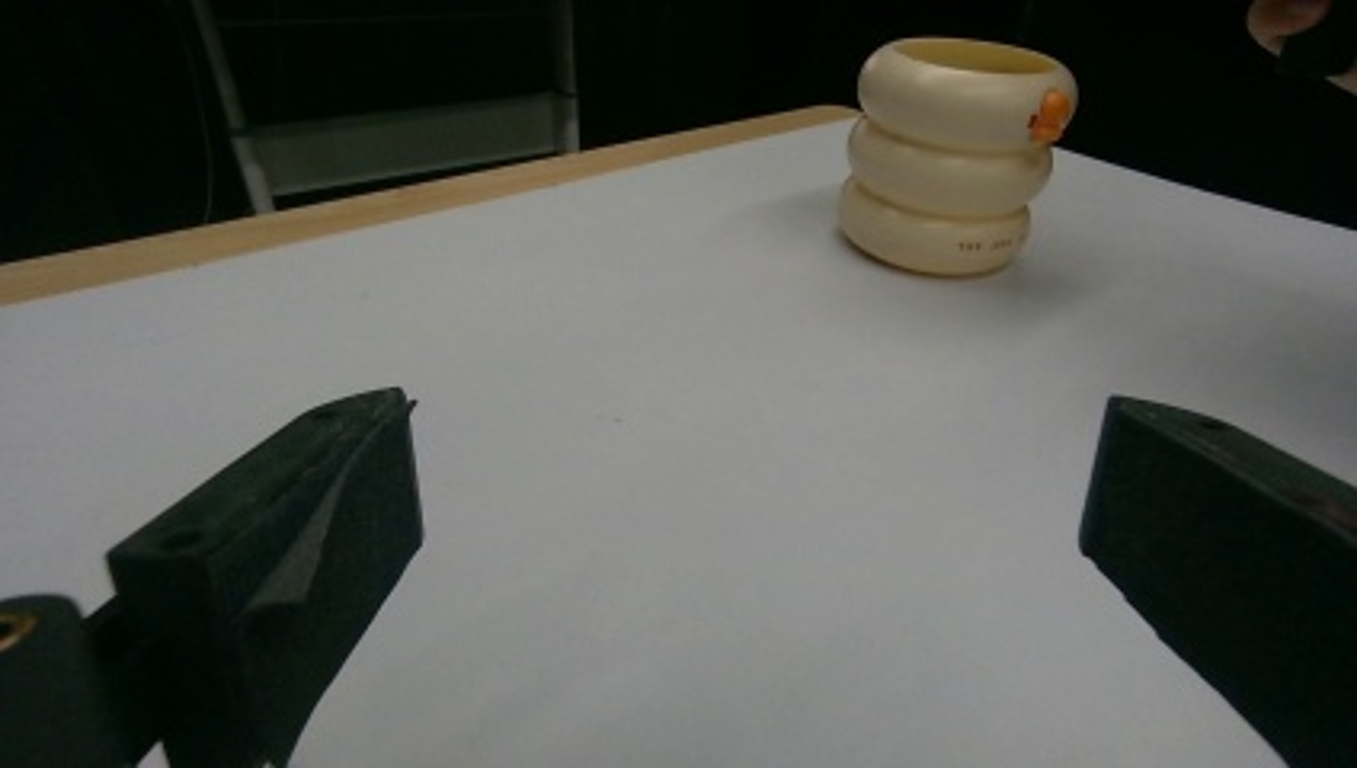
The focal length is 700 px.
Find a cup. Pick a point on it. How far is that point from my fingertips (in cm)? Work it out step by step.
Where the fingertips would meet: pixel (738, 430), depth ≈ 11.4 cm
Cup: pixel (968, 104), depth ≈ 30.7 cm
Ahead = object depth - fingertip depth = 30.7 - 11.4 = 19.3 cm
Right of the fingertips ≈ 11.8 cm
Down from the fingertips ≈ -13.2 cm
Total distance = √(ahead² + right² + down²) = √(19.3² + 11.8² + (-13.2)²) = 26.2 cm
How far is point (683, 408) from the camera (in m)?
0.268
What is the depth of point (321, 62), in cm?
143.5
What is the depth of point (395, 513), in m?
0.080
